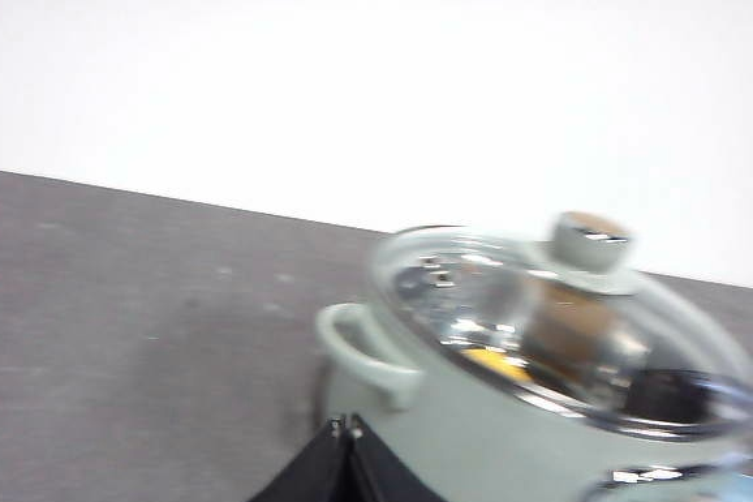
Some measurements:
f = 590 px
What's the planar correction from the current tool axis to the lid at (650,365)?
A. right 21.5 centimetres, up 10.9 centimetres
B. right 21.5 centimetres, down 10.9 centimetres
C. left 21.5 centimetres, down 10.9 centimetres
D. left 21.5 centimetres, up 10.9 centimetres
B. right 21.5 centimetres, down 10.9 centimetres

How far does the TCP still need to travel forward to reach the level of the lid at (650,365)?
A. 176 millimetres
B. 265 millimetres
B. 265 millimetres

